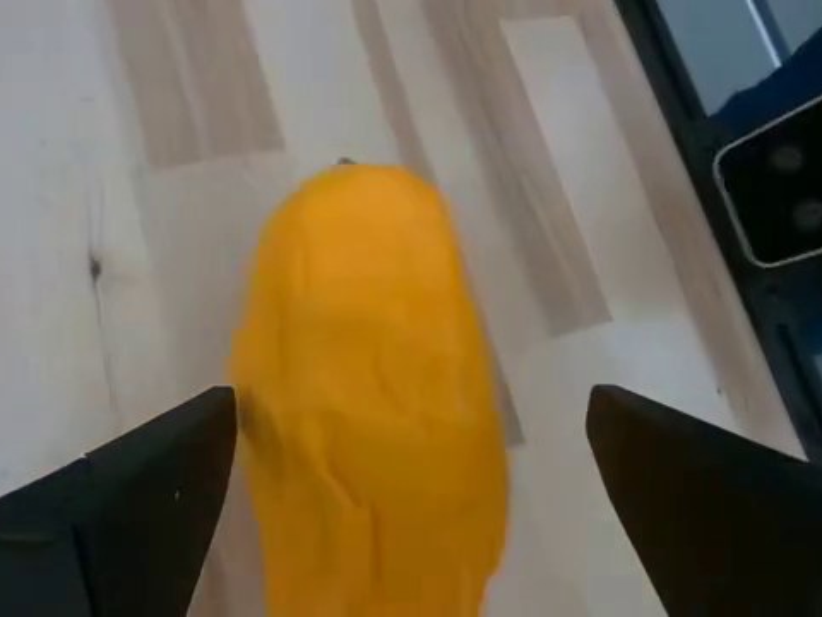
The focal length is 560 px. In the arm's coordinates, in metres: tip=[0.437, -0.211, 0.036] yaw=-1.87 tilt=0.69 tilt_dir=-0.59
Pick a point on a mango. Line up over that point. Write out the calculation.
Mango: pixel (372, 371)
Going straight down, the gripper lands at: (423, 411)
Gap right in the image ≈ -0.010 m
Gap up in the image ≈ 0.007 m
Image right, in the arm's axes = (cos(yaw), sin(yaw)) = (cos(-1.87), sin(-1.87)) = (-0.295, -0.956)
Image up, in the arm's axes = (-sin(yaw), cos(yaw)) = (0.956, -0.295)
Move = gap right * image right + gap up * image up = -0.010 * (-0.295, -0.956) + 0.007 * (0.956, -0.295) = (0.010, 0.007) m
Goal = tip + move = (0.437, -0.211) + (0.010, 0.007) = (0.447, -0.204) m
Distance to move = sqrt(0.010^2 + 0.007^2) = 0.012 m
Lined up before the move (within 0.02 m)? 0.012 < 0.02, so yes
